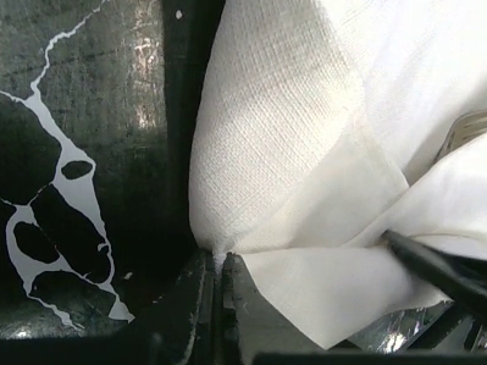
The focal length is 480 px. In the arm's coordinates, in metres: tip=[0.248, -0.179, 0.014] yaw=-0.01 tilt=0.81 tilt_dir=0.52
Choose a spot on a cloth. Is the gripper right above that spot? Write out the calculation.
Cloth: at (378, 22)
Where the gripper would land: (209, 254)
Gap right in the picture ~ 0.072 m
Gap up in the picture ~ 0.066 m
Picture right, in the arm's axes = (cos(yaw), sin(yaw)) = (cos(-0.01), sin(-0.01)) = (1.000, -0.010)
Picture up, in the arm's axes = (-sin(yaw), cos(yaw)) = (0.010, 1.000)
Move = gap right * picture right + gap up * picture up = 0.072 * (1.000, -0.010) + 0.066 * (0.010, 1.000) = (0.073, 0.065) m
Target = tip + move = (0.248, -0.179) + (0.073, 0.065) = (0.321, -0.114) m
Length of the move = sqrt(0.073**2 + 0.065**2) = 0.098 m
Lined up (within 0.02 m)? 0.098 >= 0.02, so no
